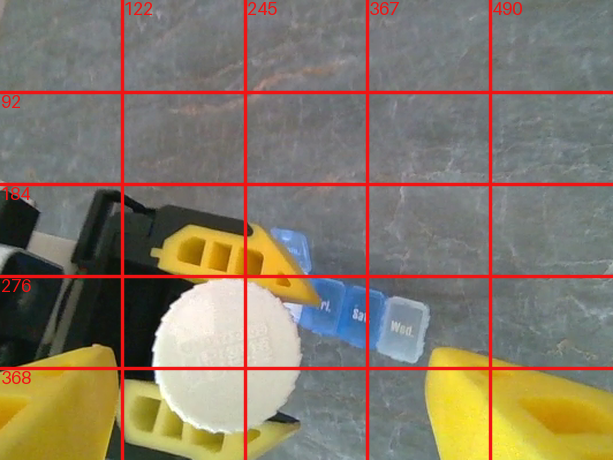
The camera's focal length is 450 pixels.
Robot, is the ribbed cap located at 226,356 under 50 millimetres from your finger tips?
yes
